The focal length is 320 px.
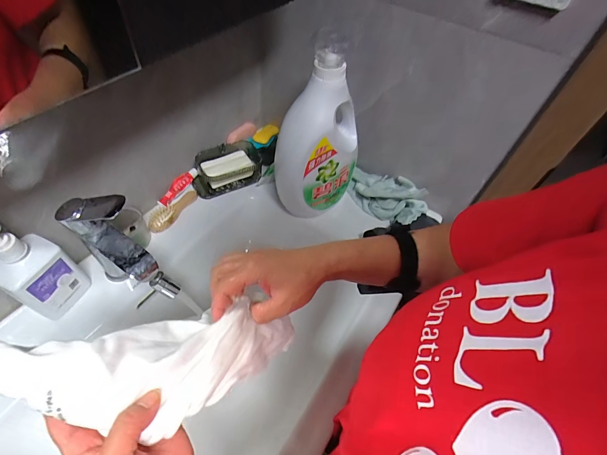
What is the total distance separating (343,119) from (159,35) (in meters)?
0.350

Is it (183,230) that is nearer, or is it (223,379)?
(223,379)

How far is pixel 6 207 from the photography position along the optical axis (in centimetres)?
44.2

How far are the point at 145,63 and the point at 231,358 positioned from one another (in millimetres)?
529

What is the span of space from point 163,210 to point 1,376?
0.469 meters

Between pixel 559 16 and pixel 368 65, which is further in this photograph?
pixel 368 65

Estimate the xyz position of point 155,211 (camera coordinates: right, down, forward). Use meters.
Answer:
(-0.301, -0.032, 0.653)

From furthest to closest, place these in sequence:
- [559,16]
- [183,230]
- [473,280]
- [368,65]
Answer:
[368,65] → [183,230] → [559,16] → [473,280]

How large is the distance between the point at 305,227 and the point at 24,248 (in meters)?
0.460

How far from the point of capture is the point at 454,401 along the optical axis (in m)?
0.193

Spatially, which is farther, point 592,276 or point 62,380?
point 62,380

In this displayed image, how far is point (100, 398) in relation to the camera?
0.234 metres

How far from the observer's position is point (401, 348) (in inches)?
9.63

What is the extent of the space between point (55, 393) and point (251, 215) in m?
0.497

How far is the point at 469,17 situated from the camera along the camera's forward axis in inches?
21.36

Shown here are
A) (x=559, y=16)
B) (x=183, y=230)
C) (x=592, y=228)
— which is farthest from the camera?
(x=183, y=230)

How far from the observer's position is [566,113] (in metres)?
0.465

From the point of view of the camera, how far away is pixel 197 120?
2.335 ft

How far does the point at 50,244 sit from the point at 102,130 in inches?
8.32

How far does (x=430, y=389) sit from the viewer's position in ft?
0.677

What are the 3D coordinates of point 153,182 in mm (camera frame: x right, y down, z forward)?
(-314, -93, 670)

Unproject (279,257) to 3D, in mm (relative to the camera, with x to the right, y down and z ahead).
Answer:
(-25, 32, 344)

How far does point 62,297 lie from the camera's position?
0.506 metres
